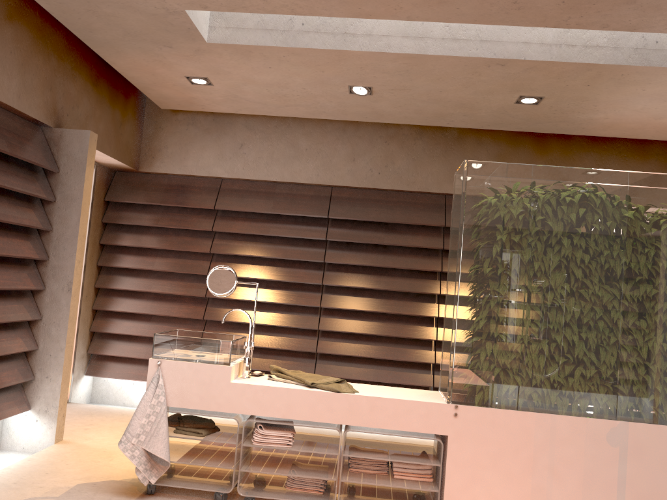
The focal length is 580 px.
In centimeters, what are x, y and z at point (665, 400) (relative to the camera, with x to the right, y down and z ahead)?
(157, 71, 273)

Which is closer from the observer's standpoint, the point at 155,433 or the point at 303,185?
the point at 155,433

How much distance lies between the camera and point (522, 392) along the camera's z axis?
109 inches

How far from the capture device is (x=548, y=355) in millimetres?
2779

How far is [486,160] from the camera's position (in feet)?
16.1

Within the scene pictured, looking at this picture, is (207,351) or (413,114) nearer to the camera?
(207,351)

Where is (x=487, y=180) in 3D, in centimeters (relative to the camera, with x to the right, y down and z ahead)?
(76, -35, 286)

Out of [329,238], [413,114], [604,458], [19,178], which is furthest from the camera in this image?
[329,238]

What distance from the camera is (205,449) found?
10.2ft

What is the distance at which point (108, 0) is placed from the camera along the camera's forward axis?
2.99 m

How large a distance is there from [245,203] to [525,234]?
2759 millimetres

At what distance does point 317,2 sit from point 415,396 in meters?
2.01

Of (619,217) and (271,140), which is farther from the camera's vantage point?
(271,140)

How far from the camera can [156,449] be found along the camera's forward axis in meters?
2.80

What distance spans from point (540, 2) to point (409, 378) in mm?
3064

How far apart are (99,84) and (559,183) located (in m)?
3.33

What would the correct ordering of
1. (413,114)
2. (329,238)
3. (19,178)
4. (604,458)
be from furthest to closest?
(329,238) → (413,114) → (19,178) → (604,458)

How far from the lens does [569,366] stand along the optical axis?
2.77m

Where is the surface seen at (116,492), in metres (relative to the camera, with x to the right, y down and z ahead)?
(-1.10, 1.22, 2.91)

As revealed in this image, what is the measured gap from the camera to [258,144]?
199 inches

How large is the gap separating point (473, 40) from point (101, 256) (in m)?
3.54

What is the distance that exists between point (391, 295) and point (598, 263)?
2.25m

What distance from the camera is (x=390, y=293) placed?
4.88 meters
